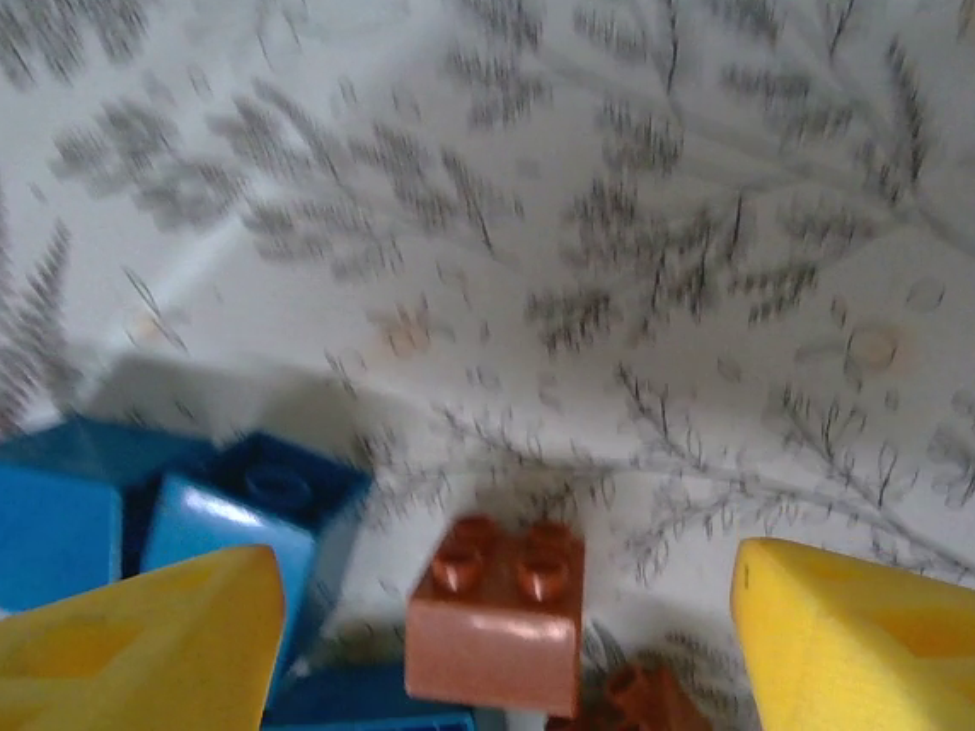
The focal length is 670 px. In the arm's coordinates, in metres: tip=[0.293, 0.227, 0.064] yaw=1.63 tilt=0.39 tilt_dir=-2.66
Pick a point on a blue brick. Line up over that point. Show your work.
Blue brick: pixel (363, 697)
Going straight down, the gripper lands at: (544, 465)
Gap right in the image ≈ -0.039 m
Gap up in the image ≈ -0.051 m
Image right, in the arm's axes = (cos(yaw), sin(yaw)) = (cos(1.63), sin(1.63)) = (-0.059, 0.998)
Image up, in the arm's axes = (-sin(yaw), cos(yaw)) = (-0.998, -0.059)
Move = gap right × image right + gap up × image up = -0.039 × (-0.059, 0.998) + (-0.051) × (-0.998, -0.059) = (0.053, -0.036) m
Goal = tip + move = (0.293, 0.227) + (0.053, -0.036) = (0.346, 0.191) m
Distance to move = √(0.053² + (-0.036)²) = 0.064 m
Lined up to begin with (within 0.02 m)? 0.064 ≥ 0.02, so no
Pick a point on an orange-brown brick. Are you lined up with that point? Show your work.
Orange-brown brick: pixel (496, 602)
Going straight down, the gripper lands at: (544, 465)
Gap right in the image ≈ -0.006 m
Gap up in the image ≈ -0.017 m
Image right, in the arm's axes = (cos(yaw), sin(yaw)) = (cos(1.63), sin(1.63)) = (-0.059, 0.998)
Image up, in the arm's axes = (-sin(yaw), cos(yaw)) = (-0.998, -0.059)
Move = gap right × image right + gap up × image up = -0.006 × (-0.059, 0.998) + (-0.017) × (-0.998, -0.059) = (0.017, -0.005) m
Goal = tip + move = (0.293, 0.227) + (0.017, -0.005) = (0.310, 0.222) m
Distance to move = √(0.017² + (-0.005)²) = 0.018 m
Lined up (within 0.02 m)? 0.018 < 0.02, so yes
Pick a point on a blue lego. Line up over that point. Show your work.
Blue lego: pixel (53, 505)
Going straight down, the gripper lands at: (544, 465)
Gap right in the image ≈ -0.093 m
Gap up in the image ≈ -0.001 m
Image right, in the arm's axes = (cos(yaw), sin(yaw)) = (cos(1.63), sin(1.63)) = (-0.059, 0.998)
Image up, in the arm's axes = (-sin(yaw), cos(yaw)) = (-0.998, -0.059)
Move = gap right × image right + gap up × image up = -0.093 × (-0.059, 0.998) + (-0.001) × (-0.998, -0.059) = (0.006, -0.093) m
Goal = tip + move = (0.293, 0.227) + (0.006, -0.093) = (0.299, 0.134) m
Distance to move = √(0.006² + (-0.093)²) = 0.093 m
Lined up to begin with (within 0.02 m)? 0.093 ≥ 0.02, so no
